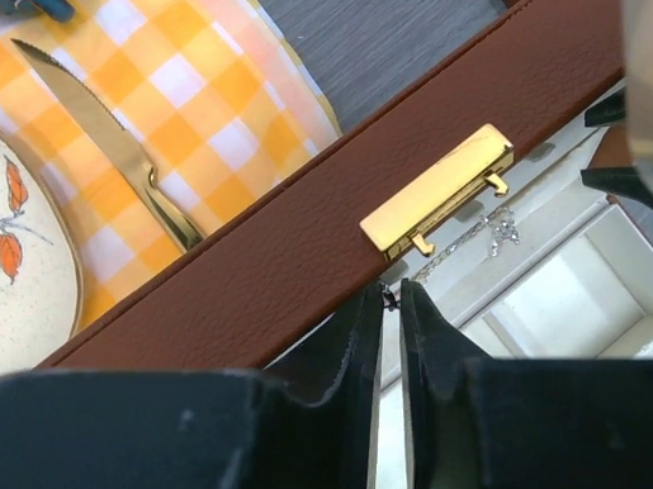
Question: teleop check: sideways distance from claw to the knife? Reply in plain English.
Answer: Looks like 158 millimetres to the left.

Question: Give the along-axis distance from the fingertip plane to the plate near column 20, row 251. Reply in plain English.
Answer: About 91 millimetres along the axis.

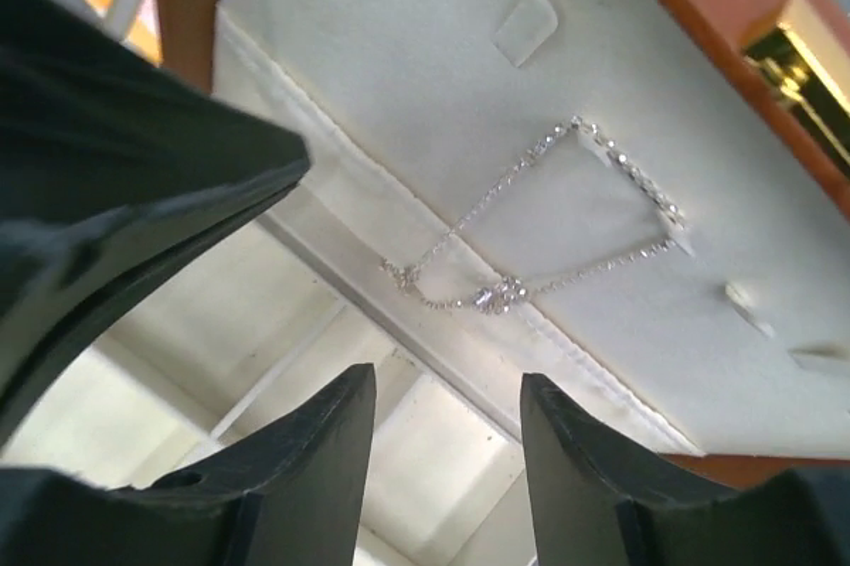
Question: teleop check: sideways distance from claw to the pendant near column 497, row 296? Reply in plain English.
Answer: Looks like 18 millimetres to the right.

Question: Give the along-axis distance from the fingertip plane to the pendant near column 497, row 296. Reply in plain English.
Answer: About 51 millimetres along the axis.

